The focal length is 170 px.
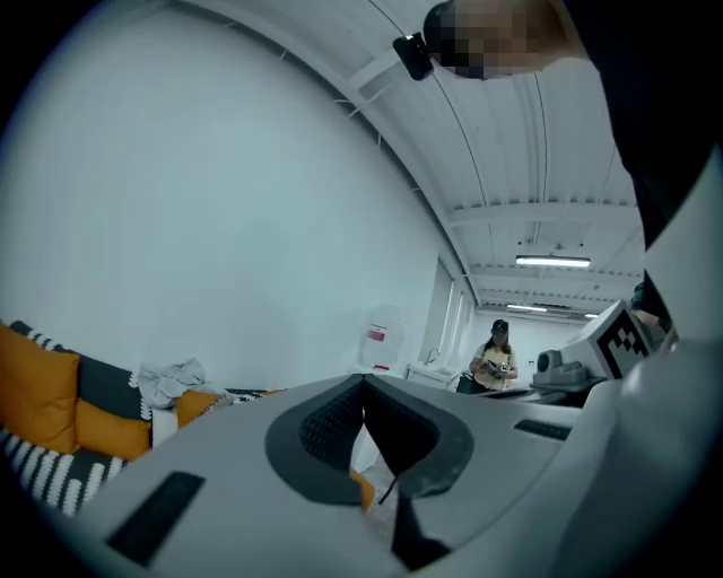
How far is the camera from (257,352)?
2.449 ft

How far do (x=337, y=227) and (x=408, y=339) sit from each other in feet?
4.345

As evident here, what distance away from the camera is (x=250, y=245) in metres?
0.703

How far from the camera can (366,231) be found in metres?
1.218

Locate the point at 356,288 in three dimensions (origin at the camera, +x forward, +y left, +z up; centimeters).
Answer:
(118.3, 3.9, 1.2)

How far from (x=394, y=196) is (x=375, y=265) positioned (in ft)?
2.346

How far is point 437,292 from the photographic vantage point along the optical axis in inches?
104.34

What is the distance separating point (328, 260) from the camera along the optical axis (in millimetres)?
1009

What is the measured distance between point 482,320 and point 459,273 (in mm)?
1855

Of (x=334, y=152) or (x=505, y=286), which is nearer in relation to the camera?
(x=334, y=152)

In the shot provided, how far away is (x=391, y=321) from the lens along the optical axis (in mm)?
1102

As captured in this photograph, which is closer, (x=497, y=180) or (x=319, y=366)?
(x=319, y=366)

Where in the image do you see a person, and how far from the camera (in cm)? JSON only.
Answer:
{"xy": [498, 357], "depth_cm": 137.4}

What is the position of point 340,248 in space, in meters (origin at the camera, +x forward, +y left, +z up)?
(1.065, 0.137, 0.264)

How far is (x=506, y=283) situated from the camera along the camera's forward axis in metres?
3.191

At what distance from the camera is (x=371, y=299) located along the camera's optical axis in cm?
129.1

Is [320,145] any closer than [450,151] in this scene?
Yes

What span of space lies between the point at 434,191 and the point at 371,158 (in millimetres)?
864
